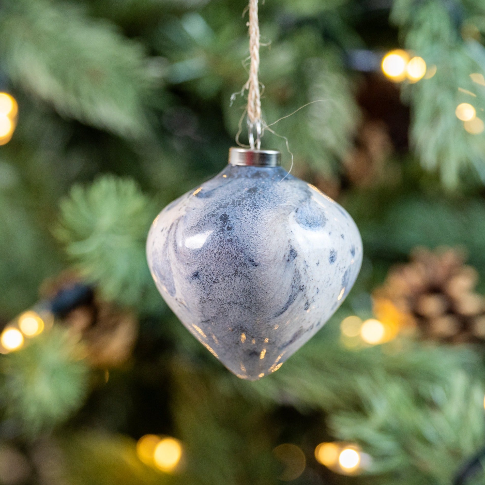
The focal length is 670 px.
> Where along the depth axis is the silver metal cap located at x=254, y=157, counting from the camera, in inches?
9.8
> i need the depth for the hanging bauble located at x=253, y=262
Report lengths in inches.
9.1
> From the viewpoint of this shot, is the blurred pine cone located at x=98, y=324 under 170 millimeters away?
No
